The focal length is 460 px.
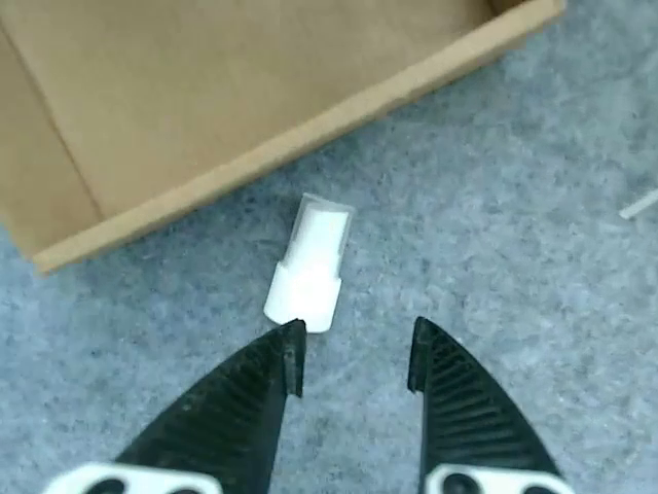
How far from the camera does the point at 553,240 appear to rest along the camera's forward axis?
15.5 centimetres

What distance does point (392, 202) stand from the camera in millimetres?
158

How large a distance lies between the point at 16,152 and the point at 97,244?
43 millimetres

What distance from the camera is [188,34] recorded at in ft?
0.505

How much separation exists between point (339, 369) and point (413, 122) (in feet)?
0.296

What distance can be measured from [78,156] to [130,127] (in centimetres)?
2.1

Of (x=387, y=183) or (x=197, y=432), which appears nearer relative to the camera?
(x=197, y=432)

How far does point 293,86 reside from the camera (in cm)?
15.3

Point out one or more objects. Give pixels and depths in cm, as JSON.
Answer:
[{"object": "box", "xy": [206, 81], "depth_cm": 15.5}]

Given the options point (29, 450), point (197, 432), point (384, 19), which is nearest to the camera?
point (197, 432)

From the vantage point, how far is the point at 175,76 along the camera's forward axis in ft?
0.512

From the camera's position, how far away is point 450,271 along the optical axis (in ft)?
0.523

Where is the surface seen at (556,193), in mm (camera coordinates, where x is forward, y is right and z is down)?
(153, 71, -18)

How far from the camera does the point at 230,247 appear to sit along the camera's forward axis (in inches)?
6.48

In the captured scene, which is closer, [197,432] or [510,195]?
[197,432]

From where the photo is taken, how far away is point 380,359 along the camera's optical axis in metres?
0.166

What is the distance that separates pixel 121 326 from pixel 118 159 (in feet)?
0.201

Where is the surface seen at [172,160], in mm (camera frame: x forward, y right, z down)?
(160, -58, -30)
